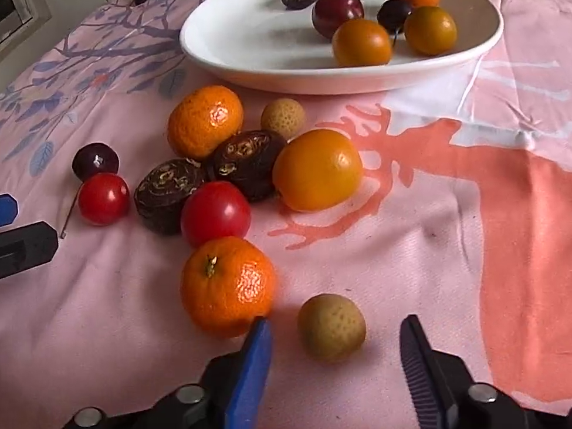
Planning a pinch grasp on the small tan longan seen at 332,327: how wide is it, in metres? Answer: 0.023 metres.
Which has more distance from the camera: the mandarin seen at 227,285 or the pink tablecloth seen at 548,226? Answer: The pink tablecloth.
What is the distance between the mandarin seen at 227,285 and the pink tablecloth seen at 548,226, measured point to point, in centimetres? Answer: 14.5 centimetres.
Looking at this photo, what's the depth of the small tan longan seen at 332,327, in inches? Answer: 4.6 inches.
